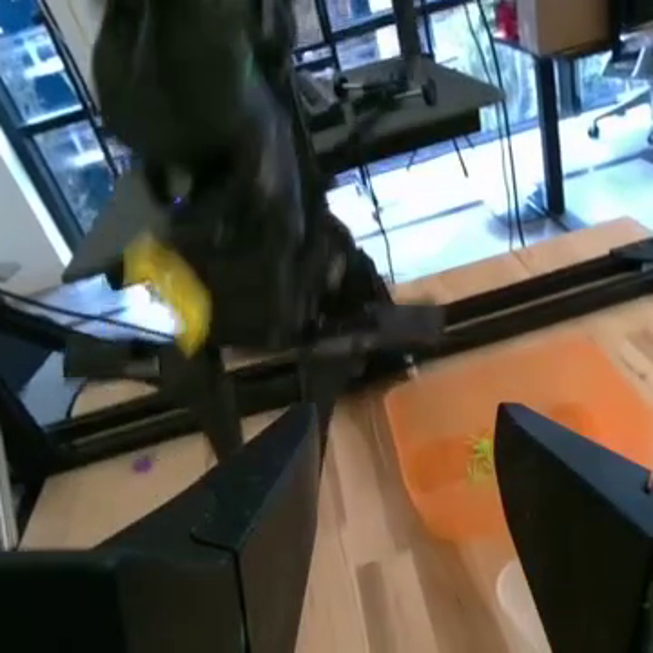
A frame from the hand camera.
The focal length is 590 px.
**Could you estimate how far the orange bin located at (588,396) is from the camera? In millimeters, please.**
512

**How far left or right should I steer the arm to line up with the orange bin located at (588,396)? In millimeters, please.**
right 188

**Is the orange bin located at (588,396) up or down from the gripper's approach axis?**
down

